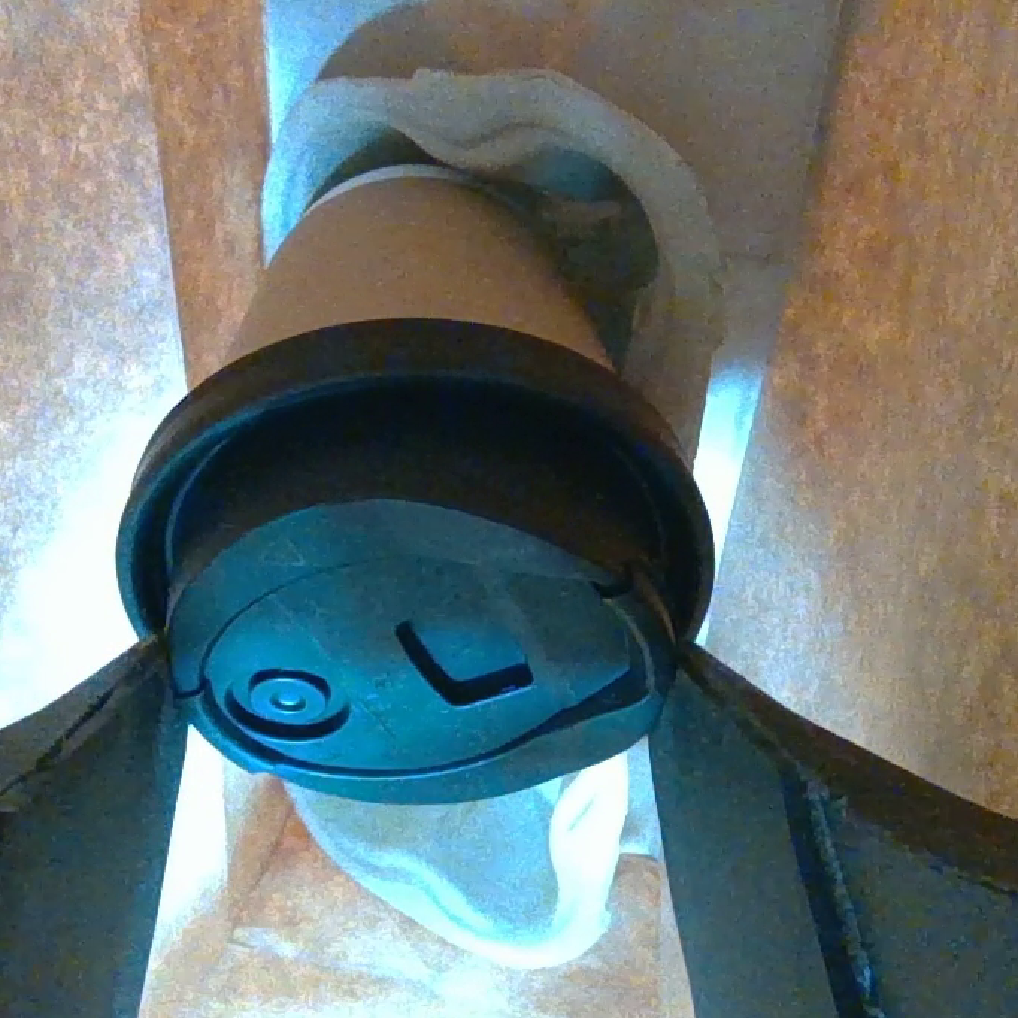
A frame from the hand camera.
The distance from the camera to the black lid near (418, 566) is 12 cm.
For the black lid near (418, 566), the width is 8 cm.
